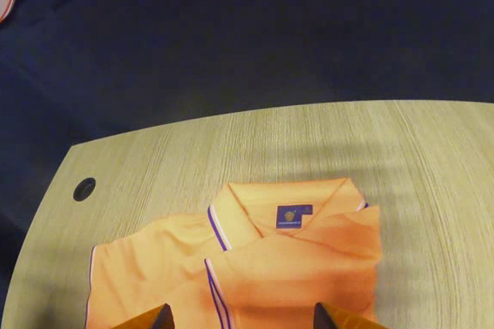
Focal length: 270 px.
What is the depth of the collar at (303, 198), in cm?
31.2
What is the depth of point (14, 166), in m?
0.461
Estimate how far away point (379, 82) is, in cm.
32.0
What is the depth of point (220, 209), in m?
0.322
